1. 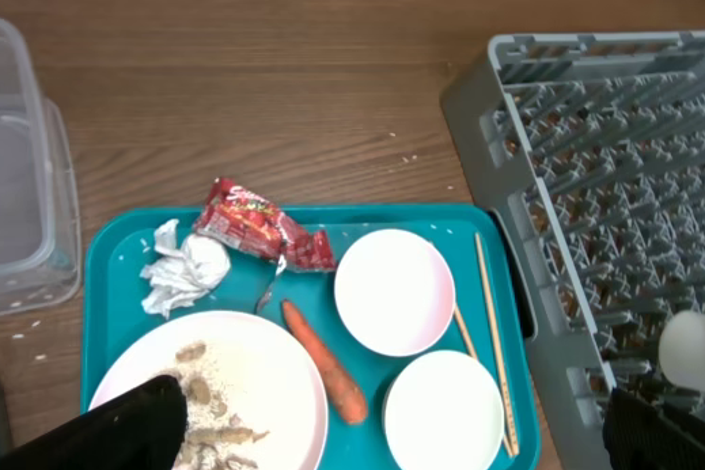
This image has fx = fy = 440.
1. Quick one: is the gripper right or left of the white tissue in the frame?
right
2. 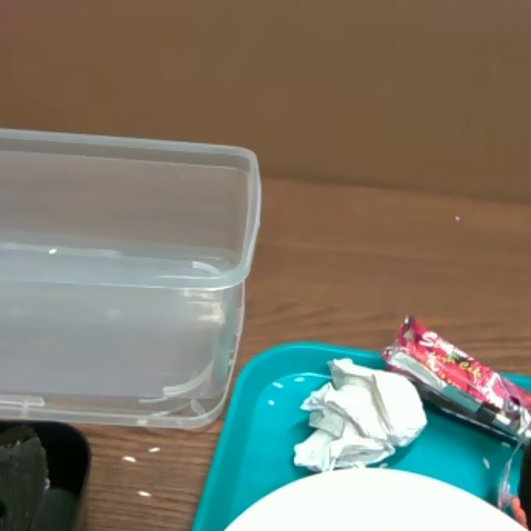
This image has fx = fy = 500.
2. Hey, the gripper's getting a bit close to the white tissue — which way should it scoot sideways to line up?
right
